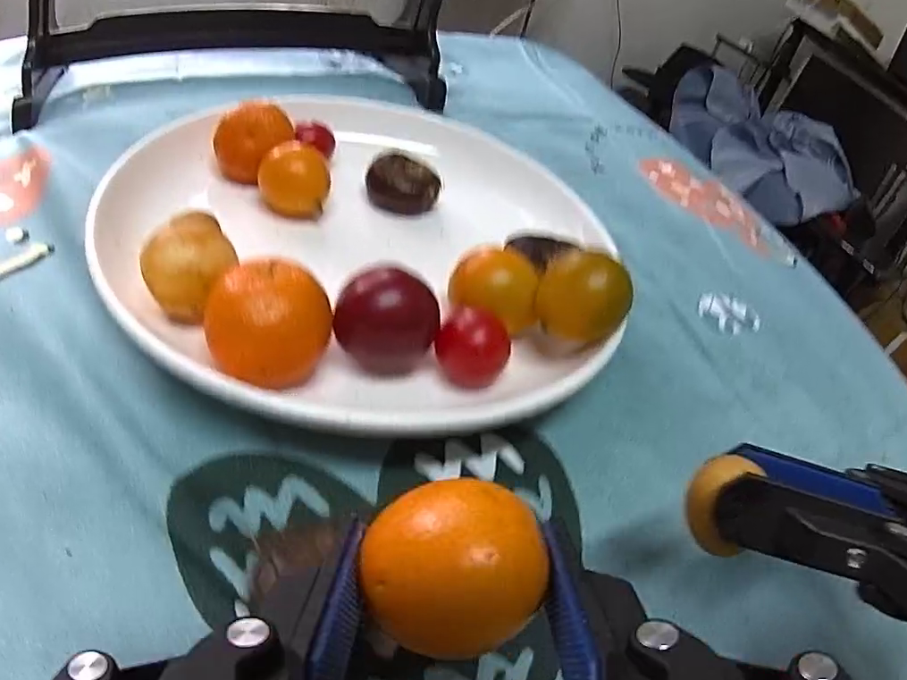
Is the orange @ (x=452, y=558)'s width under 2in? Yes
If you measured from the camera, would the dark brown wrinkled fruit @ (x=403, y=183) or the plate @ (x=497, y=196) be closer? Pretty sure it's the dark brown wrinkled fruit.
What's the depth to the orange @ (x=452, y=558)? 9.5cm, roughly.
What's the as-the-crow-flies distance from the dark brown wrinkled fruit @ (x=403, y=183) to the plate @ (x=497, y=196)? About 6.8cm, straight-line.
